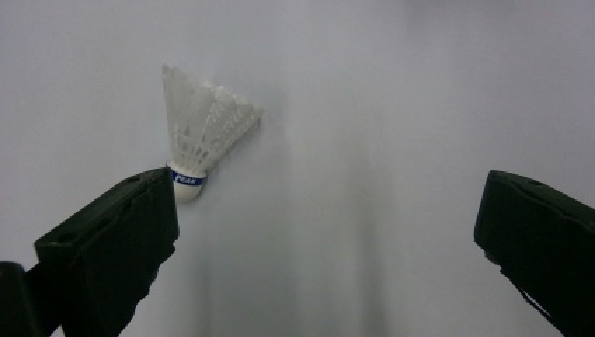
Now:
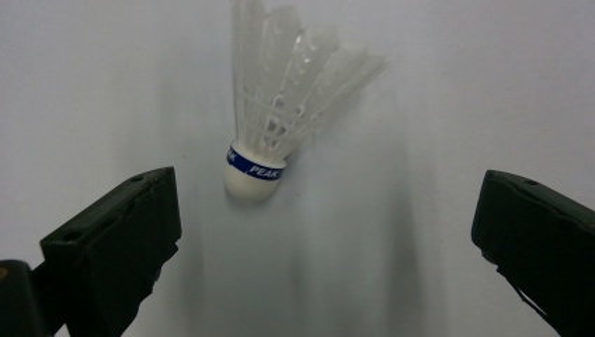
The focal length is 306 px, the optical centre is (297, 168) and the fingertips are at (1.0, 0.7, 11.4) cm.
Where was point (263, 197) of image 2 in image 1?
[190, 198]
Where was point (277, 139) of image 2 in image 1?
[202, 160]
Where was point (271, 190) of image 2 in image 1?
[196, 193]
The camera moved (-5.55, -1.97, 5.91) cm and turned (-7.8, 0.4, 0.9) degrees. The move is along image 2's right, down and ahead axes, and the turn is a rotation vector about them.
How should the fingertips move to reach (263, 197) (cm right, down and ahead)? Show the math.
Same point in image 1: (190, 198)
Lens distortion: small
With the camera's turn undone = (190, 198) rotated by (7.8, -0.4, -0.9) degrees = (188, 158)
Parallax in x = 188 − 263 = -75 px
Pixels from centre = 188 − 297 = -109 px
Depth = (focal length × move right − pixels from centre × move ahead) / parallax = (306 × (-5.55) − (-109) × 5.91) / (-75) = (-1698.3 − (-644.19)) / (-75) = -1054.11 / (-75) = 14.1 cm
Right of the camera = (x − centre x) × depth / focal length = (263 − 297) × 14.1 / 306 = -1.6 cm
Down from the camera = (y − centre y) × depth / focal length = (197 − 168) × 14.1 / 306 = 1.3 cm
Offset = (right, down, depth) − fingertips = (-1.6, 1.3, 14.1) − (1.0, 0.7, 11.4) = (-2.6, 0.6, 2.7) cm
Would closing now pinch that exact spot? no
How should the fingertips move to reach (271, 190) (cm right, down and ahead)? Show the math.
Same point in image 1: (196, 193)
Lens distortion: small
With the camera's turn undone = (196, 193) rotated by (7.8, -0.4, -0.9) degrees = (194, 153)
Parallax in x = 194 − 271 = -77 px
Pixels from centre = 194 − 297 = -103 px
Depth = (focal length × move right − pixels from centre × move ahead) / parallax = (306 × (-5.55) − (-103) × 5.91) / (-77) = (-1698.3 − (-608.73)) / (-77) = -1089.57 / (-77) = 14.2 cm
Right of the camera = (x − centre x) × depth / focal length = (271 − 297) × 14.2 / 306 = -1.2 cm
Down from the camera = (y − centre y) × depth / focal length = (190 − 168) × 14.2 / 306 = 1.0 cm
Offset = (right, down, depth) − fingertips = (-1.2, 1.0, 14.2) − (1.0, 0.7, 11.4) = (-2.2, 0.3, 2.8) cm
Would closing now pinch that exact spot? no
